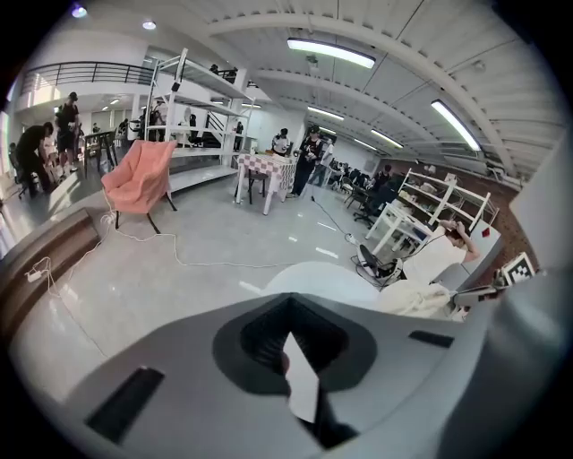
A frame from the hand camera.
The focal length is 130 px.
what depth is the spot at pixel (178,221) at
A rough figure will do. -> 1.3 meters
camera to the spot at pixel (285,165) distance pls
A rough figure will do. -> 1.7 meters
Tell me how far into the scene the spot at pixel (372,239) sits, measured from the camera. A rough figure will do. -> 2.4 meters
How far off is the spot at pixel (367,286) from whoever took this picture? A rough figure will do. -> 0.4 meters
Tell me how far into the scene the spot at pixel (338,193) sits, measured from the camera. A rough figure will do. -> 4.9 meters
Need depth of the spot at pixel (363,225) from the camera. A rough figure will do. -> 2.9 meters
I need the actual distance from the spot at pixel (367,286) to the spot at pixel (178,221), not the on-screen one. A rough figure will do. -> 1.8 meters
Checking: how far is the spot at pixel (338,193) from the spot at pixel (223,190)? A rough figure will do. -> 4.1 meters
